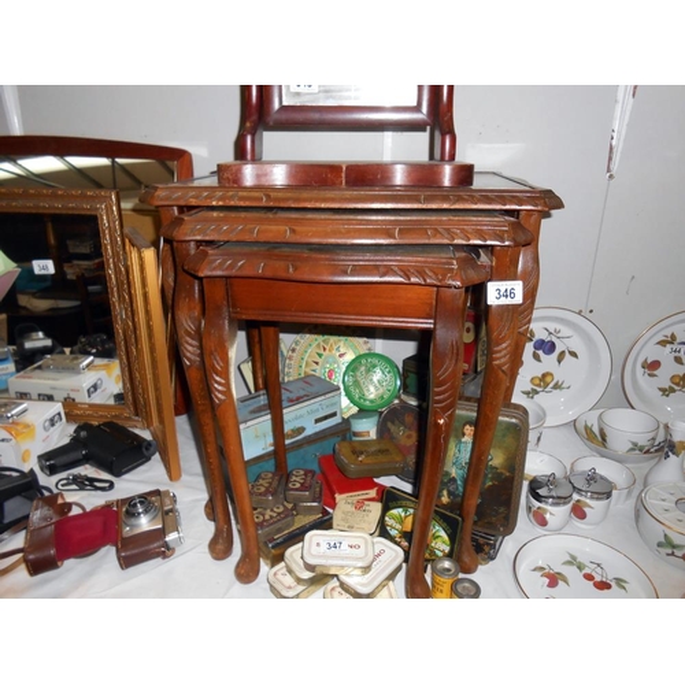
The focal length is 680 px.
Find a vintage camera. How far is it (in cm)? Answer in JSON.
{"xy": [102, 529], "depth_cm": 88.3}
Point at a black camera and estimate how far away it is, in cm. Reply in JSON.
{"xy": [100, 450], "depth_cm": 103.2}
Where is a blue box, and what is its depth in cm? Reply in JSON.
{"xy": [297, 413], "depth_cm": 99.6}
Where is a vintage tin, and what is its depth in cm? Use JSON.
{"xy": [343, 593], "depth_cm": 82.8}
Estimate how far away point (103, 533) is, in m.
0.88
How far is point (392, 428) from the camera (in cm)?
102.6
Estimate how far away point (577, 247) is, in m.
1.09
